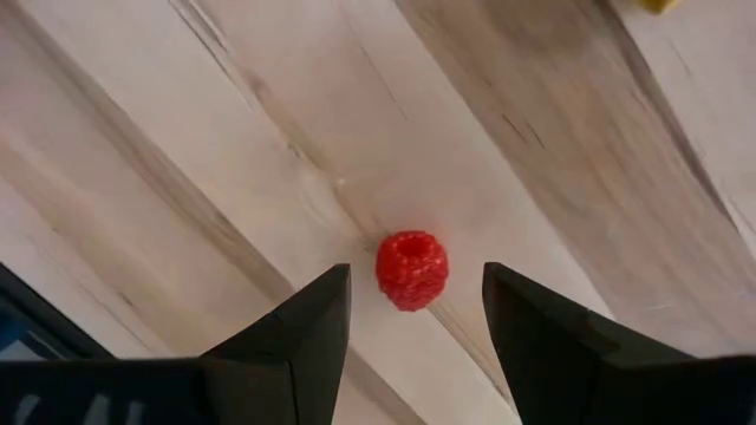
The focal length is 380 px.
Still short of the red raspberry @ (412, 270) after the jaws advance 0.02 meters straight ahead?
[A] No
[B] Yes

A

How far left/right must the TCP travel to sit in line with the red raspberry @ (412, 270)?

left 0.002 meters

